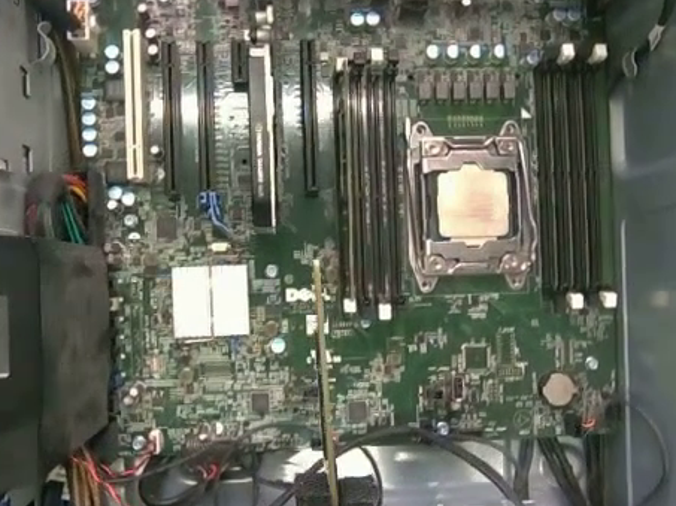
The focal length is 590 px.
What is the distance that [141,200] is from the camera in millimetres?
345

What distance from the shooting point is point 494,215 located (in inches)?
14.26

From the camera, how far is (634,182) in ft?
1.18

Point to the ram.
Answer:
(323, 358)

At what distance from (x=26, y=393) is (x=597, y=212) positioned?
33.0 centimetres

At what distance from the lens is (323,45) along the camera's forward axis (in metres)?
0.36

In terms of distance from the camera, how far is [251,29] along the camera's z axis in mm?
355

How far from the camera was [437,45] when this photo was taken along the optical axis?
368mm

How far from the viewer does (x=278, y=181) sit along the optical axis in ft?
0.94

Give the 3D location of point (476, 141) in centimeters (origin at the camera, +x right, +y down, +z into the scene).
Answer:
(8.3, -6.7, 36.5)

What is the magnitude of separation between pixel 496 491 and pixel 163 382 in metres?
0.22

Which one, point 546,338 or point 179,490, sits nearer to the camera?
point 179,490

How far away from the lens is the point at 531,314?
37.0 centimetres

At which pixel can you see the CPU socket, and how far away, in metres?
(470, 203), 0.360 metres

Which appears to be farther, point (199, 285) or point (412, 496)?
point (412, 496)

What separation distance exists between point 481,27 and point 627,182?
130 millimetres

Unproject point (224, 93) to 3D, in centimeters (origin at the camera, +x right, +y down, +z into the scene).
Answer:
(-6.8, -9.5, 35.3)

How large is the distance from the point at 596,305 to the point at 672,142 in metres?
0.10
